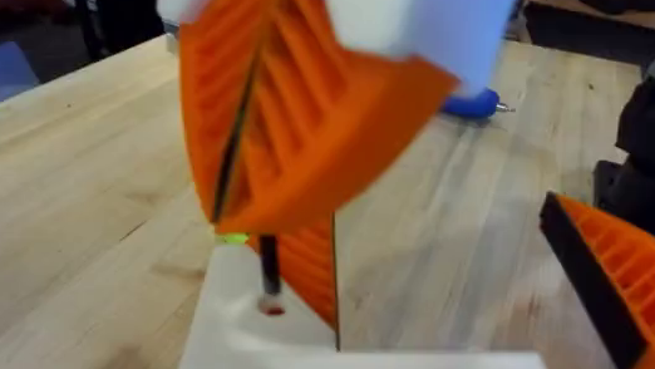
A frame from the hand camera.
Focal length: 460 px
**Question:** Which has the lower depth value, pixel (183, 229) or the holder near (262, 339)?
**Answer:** The nearer one is the holder near (262, 339).

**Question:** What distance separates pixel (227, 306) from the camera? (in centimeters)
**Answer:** About 10.2 centimeters.

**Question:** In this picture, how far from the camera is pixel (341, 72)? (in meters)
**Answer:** Its depth is about 0.094 meters.

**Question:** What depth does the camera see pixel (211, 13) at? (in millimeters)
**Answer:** Pixel (211, 13) sits about 132 millimeters away.

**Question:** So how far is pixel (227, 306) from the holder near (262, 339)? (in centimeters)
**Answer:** approx 1.3 centimeters

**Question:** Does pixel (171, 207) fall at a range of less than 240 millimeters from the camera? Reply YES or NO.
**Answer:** NO

